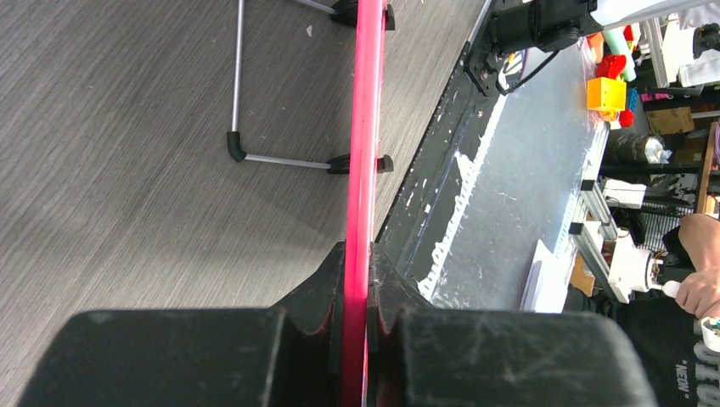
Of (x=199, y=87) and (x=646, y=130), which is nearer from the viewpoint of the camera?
(x=199, y=87)

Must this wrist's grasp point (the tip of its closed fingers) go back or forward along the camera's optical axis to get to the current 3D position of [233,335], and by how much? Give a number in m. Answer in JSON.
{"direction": "back", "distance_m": 0.117}

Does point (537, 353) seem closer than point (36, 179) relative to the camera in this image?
Yes

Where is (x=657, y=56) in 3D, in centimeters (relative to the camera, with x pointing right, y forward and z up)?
(96.0, 116.8, 48.2)

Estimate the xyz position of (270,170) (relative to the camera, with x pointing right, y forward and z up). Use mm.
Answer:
(-81, 335, 33)

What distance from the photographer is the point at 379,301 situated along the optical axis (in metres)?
0.085

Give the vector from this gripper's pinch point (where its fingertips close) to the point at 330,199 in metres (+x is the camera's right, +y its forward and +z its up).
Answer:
(-0.027, 0.231, 0.024)

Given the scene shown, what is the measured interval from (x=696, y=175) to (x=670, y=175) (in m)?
0.286

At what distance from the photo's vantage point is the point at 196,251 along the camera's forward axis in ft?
0.971

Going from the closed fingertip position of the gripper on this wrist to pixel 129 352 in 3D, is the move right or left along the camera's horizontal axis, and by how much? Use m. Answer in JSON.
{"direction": "left", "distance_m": 0.018}

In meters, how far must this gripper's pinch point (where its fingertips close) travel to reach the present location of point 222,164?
0.199

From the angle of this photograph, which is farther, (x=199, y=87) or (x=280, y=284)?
(x=280, y=284)

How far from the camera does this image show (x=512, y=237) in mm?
637

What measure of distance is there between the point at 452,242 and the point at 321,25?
329 millimetres

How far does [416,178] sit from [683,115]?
504.4cm

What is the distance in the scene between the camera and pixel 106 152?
253 mm

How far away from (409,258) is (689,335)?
36.06 inches

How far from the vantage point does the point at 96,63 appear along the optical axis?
0.245 meters

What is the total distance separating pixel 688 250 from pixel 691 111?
4255 millimetres

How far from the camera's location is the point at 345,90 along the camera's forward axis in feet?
1.262

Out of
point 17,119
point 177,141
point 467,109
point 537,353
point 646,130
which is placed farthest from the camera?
point 646,130

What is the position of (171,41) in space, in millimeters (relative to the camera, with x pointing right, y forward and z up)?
(-143, 275, 125)

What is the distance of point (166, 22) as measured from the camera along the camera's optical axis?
0.273 m

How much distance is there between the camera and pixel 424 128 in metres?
0.473

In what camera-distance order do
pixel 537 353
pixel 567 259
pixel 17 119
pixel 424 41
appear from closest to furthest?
pixel 537 353
pixel 17 119
pixel 424 41
pixel 567 259

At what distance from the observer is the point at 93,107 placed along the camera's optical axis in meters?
0.246

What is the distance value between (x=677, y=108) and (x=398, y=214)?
5036 mm
